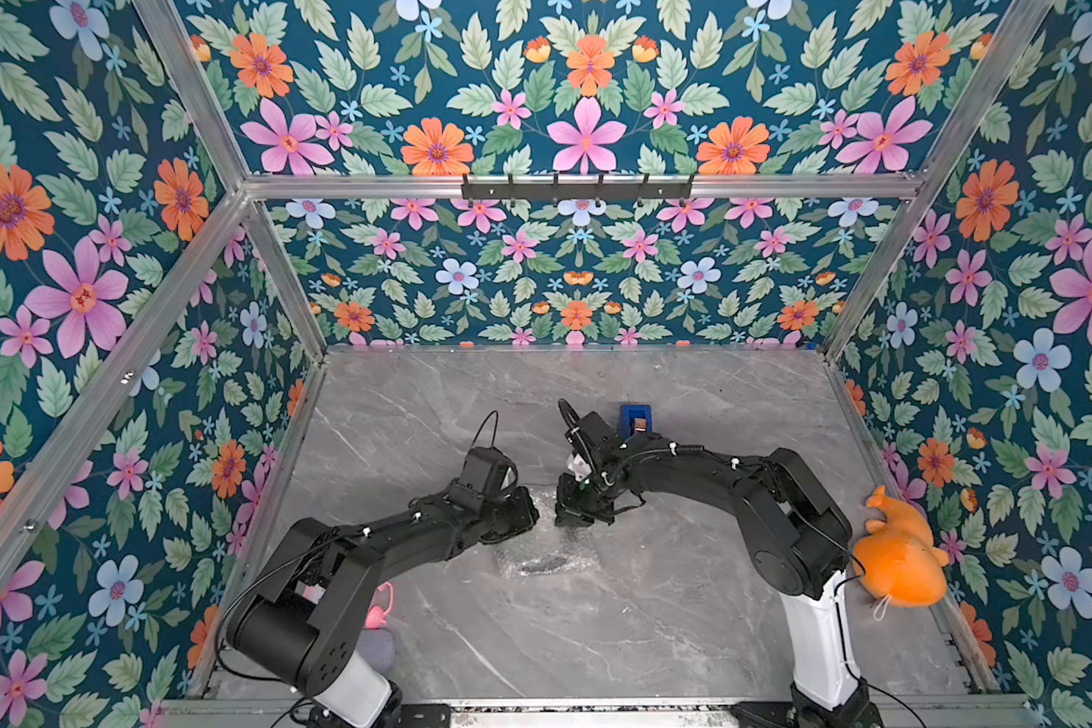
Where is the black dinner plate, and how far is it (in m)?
(550, 564), 0.886 m
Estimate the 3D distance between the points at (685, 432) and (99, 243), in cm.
97.2
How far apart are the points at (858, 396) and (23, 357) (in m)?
1.390
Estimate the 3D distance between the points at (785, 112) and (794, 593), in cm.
73.8
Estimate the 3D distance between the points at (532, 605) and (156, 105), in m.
0.927
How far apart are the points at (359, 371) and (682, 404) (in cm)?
70.7
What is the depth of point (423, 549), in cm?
60.4
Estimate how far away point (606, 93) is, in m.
0.847
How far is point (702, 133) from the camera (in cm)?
89.4
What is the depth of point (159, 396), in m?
0.786
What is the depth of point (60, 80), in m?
0.625
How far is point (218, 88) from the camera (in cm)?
83.6
